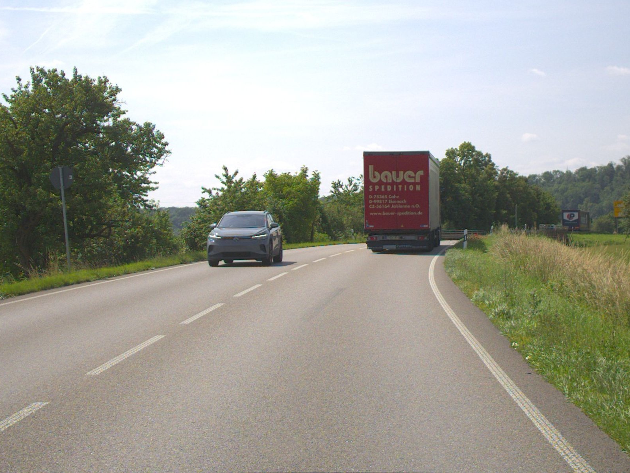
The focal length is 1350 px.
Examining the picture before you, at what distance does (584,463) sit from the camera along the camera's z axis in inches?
325

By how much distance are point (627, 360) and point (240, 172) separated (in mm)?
62379

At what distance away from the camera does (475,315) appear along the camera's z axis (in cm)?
1980

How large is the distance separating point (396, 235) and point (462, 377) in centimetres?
3890

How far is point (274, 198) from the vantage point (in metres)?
74.7

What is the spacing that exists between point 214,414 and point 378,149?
137 feet

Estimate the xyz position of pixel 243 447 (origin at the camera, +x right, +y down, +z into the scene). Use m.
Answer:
(-0.46, 1.34, 8.62)

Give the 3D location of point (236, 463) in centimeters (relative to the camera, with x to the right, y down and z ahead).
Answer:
(-48, 136, 817)

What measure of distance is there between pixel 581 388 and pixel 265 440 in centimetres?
356

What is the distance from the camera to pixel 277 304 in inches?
864

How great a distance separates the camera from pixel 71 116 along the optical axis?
4601 cm

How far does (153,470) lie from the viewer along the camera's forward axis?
7.89m

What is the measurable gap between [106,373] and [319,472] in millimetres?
5148

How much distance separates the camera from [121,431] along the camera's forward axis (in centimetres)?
945

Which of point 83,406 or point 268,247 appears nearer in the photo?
point 83,406

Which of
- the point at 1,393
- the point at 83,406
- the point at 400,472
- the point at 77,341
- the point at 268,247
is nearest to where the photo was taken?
the point at 400,472

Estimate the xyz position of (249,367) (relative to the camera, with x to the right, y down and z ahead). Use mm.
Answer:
(-630, 1257, 13079)

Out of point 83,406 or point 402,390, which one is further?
point 402,390

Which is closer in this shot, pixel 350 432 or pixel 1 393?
pixel 350 432

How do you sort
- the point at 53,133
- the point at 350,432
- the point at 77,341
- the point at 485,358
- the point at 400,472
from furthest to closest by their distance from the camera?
the point at 53,133 → the point at 77,341 → the point at 485,358 → the point at 350,432 → the point at 400,472

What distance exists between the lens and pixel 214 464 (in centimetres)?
801

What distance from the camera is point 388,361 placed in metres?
13.7

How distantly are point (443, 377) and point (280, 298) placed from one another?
11035mm
